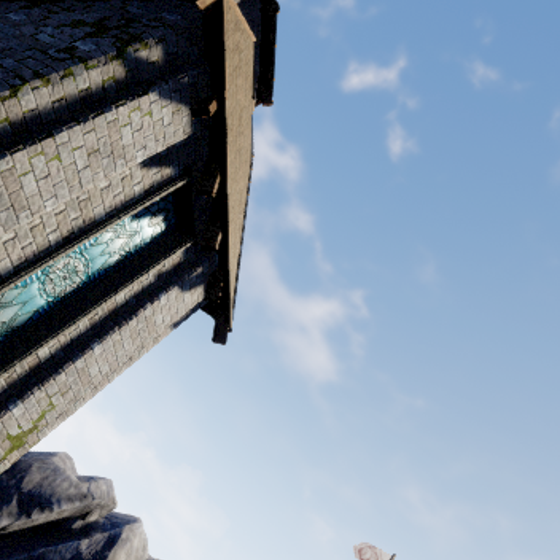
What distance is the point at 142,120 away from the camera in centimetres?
682

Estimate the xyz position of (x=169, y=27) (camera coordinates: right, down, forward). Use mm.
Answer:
(-1560, -3508, 6790)

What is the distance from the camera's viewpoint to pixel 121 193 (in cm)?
748

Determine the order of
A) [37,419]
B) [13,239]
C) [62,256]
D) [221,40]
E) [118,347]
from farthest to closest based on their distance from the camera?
[118,347], [37,419], [62,256], [221,40], [13,239]

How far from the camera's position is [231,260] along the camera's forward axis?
10580 millimetres

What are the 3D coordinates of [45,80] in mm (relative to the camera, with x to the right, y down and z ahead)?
(-2742, -2327, 5632)

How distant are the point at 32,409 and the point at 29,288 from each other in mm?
2073

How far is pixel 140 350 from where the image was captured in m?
9.94

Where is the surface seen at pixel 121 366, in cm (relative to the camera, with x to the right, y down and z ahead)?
(-308, 163, 968)

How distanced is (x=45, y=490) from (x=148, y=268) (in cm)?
431

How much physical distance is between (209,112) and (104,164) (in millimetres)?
1670

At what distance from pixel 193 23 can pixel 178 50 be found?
1.48ft

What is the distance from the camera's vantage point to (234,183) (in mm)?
9750

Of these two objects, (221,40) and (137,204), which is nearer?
(221,40)

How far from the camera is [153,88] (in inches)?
265

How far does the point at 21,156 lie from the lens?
563 cm

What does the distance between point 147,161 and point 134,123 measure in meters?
0.90

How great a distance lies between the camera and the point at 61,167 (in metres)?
6.14

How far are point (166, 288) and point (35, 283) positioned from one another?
8.44 ft

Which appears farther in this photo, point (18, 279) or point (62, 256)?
point (62, 256)

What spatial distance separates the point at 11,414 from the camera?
7.60m

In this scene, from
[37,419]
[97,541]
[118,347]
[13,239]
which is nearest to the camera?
[13,239]

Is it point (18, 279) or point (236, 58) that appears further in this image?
point (236, 58)
